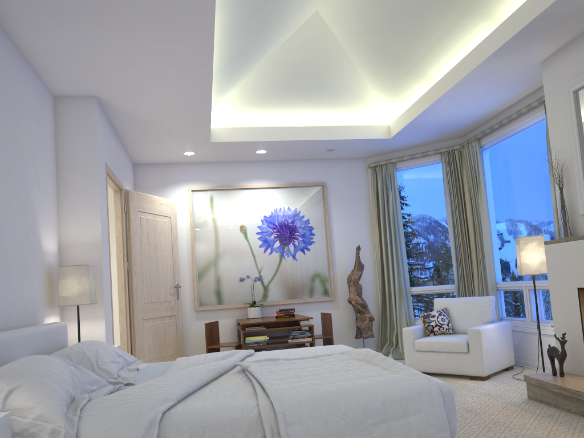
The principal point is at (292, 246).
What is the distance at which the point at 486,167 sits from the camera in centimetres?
550

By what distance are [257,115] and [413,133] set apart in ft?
5.58

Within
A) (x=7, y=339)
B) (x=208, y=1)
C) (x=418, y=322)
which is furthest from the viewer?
(x=418, y=322)

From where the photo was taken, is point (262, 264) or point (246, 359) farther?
point (262, 264)

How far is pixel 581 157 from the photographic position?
3.48 meters

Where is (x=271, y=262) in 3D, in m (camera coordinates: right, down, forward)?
(-0.25, 0.20, 6.11)

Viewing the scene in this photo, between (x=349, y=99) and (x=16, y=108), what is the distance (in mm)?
3397

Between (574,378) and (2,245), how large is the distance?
144 inches

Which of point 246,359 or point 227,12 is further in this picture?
point 227,12

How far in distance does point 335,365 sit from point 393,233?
3.98 meters

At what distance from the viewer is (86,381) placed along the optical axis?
2160 millimetres

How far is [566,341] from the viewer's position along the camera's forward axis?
3.45 meters

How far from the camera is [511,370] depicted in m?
4.73

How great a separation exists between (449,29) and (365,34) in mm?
829

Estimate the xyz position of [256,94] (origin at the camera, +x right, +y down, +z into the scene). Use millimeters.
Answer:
(-367, -1557, 5201)

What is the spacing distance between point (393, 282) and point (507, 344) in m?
1.67

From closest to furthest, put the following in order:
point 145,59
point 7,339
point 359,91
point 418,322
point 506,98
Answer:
point 7,339 → point 145,59 → point 506,98 → point 359,91 → point 418,322

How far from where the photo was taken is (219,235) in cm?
604

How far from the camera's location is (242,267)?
238 inches

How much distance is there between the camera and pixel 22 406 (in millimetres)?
1662

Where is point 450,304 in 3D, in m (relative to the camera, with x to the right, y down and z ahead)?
(1.59, 0.59, 5.07)

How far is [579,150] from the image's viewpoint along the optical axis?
11.4ft

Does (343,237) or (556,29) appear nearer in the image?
(556,29)
